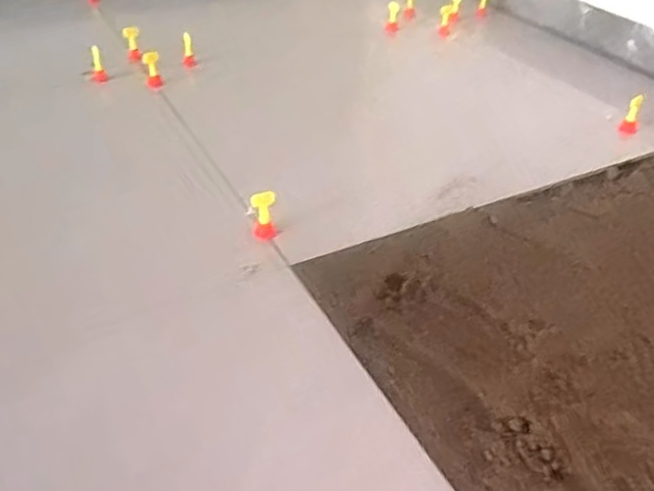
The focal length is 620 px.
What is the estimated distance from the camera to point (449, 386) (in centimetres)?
75.4

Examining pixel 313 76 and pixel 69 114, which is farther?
pixel 313 76

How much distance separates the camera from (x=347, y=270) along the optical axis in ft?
3.039

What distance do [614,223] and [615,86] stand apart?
3.203 ft

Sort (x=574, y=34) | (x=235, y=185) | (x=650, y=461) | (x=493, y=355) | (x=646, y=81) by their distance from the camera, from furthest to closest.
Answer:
(x=574, y=34), (x=646, y=81), (x=235, y=185), (x=493, y=355), (x=650, y=461)

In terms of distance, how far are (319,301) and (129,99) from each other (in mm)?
851

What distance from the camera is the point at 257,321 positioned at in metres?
0.874

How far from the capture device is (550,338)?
825 mm

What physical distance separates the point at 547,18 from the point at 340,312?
1467 mm

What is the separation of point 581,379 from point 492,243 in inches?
11.16

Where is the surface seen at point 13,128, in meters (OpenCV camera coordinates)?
(-0.725, -0.271, 1.442)

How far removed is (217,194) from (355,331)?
0.451 m

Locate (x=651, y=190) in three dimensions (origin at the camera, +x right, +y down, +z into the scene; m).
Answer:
(0.585, -0.098, 1.124)

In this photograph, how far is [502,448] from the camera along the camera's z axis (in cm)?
68.8

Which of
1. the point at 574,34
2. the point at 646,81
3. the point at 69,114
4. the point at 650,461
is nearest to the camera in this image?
the point at 650,461

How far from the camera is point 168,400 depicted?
0.824 metres

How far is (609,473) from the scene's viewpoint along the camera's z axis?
2.184 feet

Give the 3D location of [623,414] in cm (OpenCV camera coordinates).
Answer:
(34.6, 19.8, 73.0)

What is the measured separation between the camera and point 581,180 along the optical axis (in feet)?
3.865

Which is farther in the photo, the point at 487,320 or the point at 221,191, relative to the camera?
the point at 221,191

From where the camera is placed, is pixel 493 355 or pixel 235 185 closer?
pixel 493 355

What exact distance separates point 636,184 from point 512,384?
2.004 feet

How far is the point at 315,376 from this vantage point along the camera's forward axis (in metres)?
0.785
